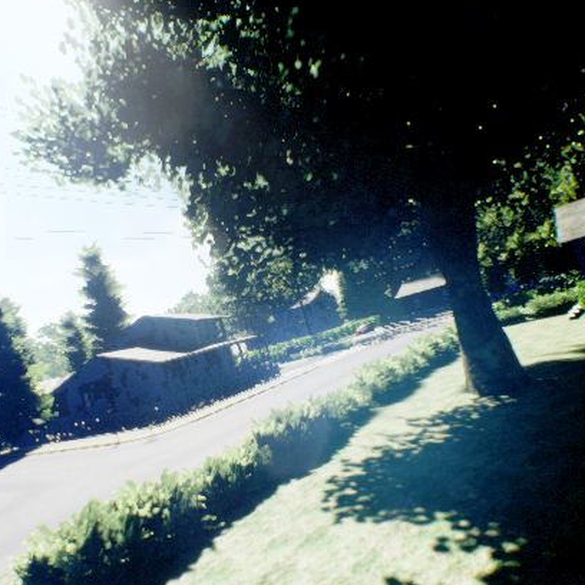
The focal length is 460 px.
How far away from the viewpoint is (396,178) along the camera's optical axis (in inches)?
555

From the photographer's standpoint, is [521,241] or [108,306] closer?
[521,241]

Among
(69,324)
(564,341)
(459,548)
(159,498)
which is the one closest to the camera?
(459,548)

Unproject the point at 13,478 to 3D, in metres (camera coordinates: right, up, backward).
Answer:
(-16.33, -10.87, -24.24)

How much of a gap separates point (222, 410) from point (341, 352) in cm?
2549

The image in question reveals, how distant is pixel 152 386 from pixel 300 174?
32778 mm

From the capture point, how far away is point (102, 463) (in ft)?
70.5

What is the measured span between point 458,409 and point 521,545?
28.6 ft

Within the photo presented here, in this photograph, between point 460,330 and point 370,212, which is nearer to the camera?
point 370,212

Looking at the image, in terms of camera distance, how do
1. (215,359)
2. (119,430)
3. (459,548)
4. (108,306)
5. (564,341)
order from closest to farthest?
(459,548) → (564,341) → (119,430) → (215,359) → (108,306)

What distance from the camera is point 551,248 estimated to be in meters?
46.2

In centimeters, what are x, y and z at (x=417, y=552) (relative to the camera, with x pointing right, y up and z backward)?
(193, -409, -718)

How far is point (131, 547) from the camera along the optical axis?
8280 millimetres

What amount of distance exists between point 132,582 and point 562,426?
1019 cm

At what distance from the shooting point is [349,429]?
1617 cm

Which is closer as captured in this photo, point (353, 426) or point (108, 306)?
point (353, 426)

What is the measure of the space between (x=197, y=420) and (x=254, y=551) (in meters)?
20.8

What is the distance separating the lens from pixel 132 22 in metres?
12.5

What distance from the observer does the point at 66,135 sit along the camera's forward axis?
12.8 m

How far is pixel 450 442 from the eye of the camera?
1217 cm

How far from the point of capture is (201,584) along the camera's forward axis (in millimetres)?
7575

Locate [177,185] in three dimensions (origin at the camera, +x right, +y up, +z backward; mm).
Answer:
(-3869, 3476, -15057)

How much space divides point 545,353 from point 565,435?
11.3 m
